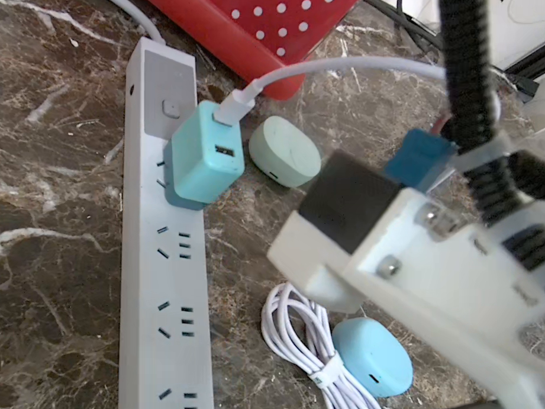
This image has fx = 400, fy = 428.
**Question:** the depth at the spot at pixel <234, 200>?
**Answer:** 31.1 cm

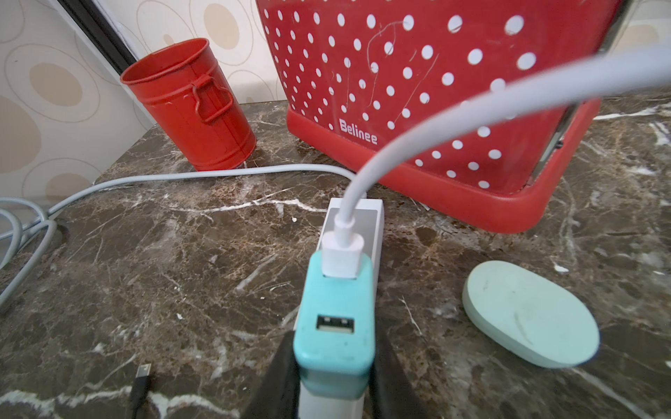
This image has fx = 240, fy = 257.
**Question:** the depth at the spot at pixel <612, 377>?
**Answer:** 12.2 cm

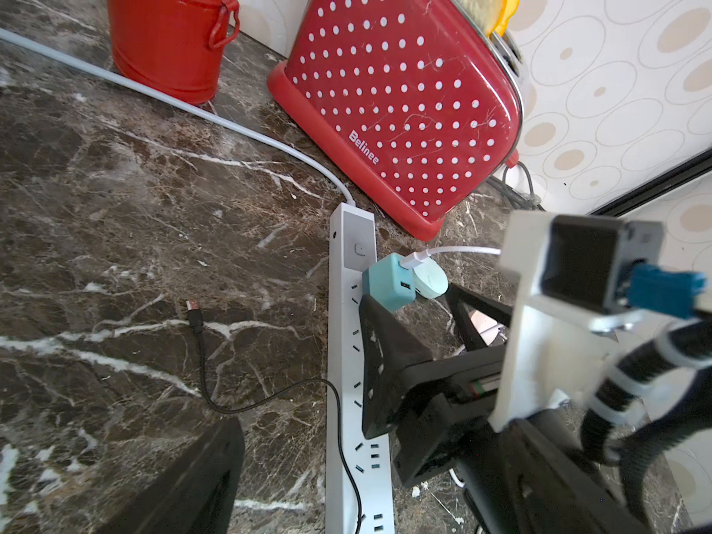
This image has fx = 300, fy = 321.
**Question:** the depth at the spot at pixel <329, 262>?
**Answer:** 31.5 cm

